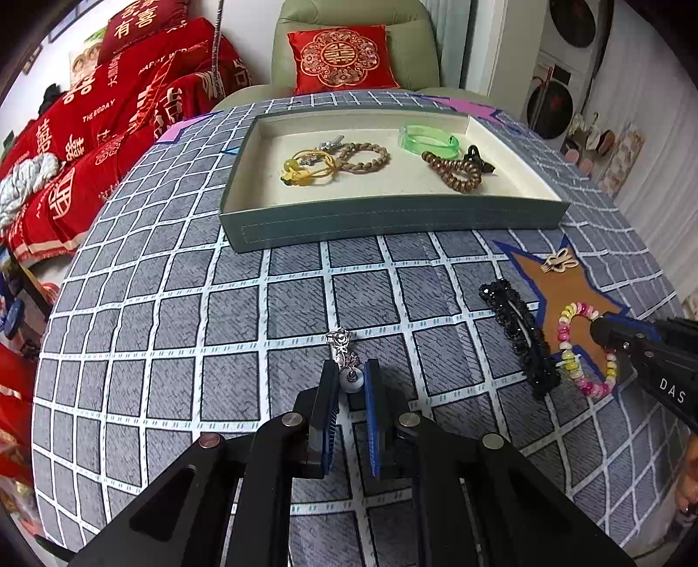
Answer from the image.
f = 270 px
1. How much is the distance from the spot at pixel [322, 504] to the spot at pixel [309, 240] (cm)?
15.6 centimetres.
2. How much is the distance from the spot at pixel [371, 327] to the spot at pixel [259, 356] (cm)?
6.3 centimetres.
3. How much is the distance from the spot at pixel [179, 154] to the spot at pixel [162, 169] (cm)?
4.2 centimetres.
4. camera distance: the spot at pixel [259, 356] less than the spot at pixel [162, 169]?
Yes.
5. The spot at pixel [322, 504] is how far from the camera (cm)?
9.4 centimetres.
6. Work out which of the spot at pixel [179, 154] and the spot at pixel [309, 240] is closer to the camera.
The spot at pixel [309, 240].
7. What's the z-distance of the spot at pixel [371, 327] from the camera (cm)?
14.5 centimetres.
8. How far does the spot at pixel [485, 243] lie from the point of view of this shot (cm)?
18.4 centimetres.
